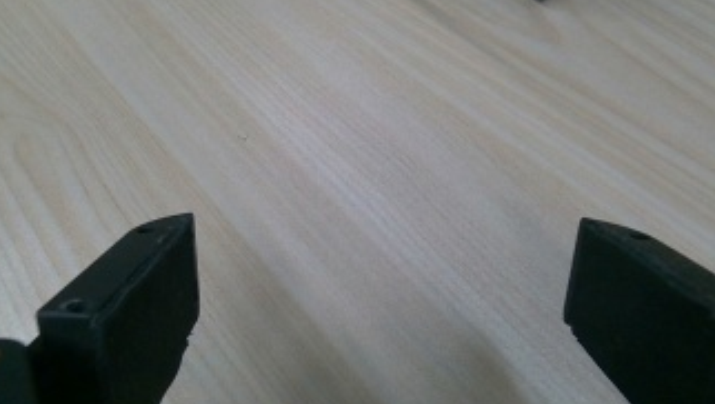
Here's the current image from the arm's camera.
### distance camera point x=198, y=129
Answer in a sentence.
Along the camera's viewing axis, point x=198, y=129 is 0.159 meters out.

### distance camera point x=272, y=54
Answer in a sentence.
Along the camera's viewing axis, point x=272, y=54 is 0.175 meters out.

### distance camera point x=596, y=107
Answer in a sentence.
Along the camera's viewing axis, point x=596, y=107 is 0.164 meters out.

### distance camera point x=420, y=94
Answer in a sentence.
Along the camera's viewing axis, point x=420, y=94 is 0.166 meters out.

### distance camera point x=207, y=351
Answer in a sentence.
Along the camera's viewing axis, point x=207, y=351 is 0.125 meters out.

